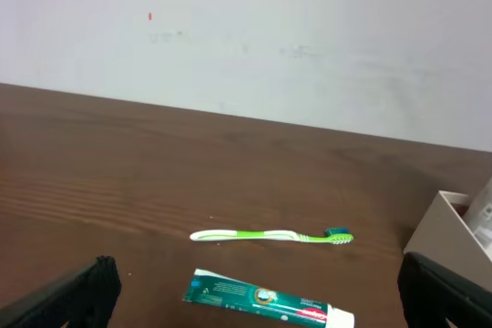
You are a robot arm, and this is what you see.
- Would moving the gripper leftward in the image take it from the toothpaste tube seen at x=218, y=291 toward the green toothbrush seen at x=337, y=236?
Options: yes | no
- no
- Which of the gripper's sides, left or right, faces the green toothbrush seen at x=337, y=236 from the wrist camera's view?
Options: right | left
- right
